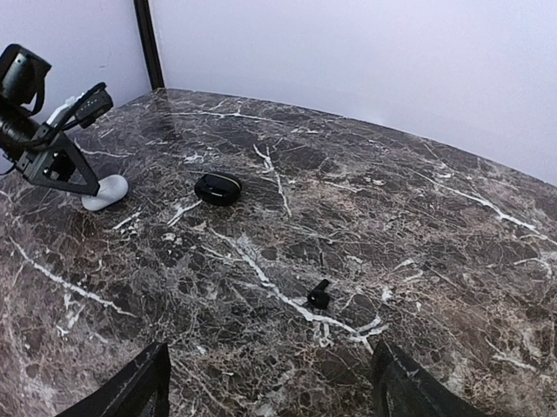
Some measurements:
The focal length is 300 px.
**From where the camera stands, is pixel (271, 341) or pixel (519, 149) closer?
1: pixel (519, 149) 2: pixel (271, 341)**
2

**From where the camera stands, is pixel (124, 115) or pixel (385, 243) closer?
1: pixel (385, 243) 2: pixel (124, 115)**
1

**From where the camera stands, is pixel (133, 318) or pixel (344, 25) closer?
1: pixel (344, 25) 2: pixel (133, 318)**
2

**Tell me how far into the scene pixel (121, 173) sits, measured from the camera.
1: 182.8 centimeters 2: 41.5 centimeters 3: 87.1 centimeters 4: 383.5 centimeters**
2

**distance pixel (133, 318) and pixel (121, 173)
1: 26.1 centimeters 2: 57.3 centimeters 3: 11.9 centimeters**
1

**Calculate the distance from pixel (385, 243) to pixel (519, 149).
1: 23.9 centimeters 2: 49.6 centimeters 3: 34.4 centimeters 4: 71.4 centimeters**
3

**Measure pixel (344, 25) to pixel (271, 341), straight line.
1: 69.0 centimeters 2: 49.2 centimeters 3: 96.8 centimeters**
2

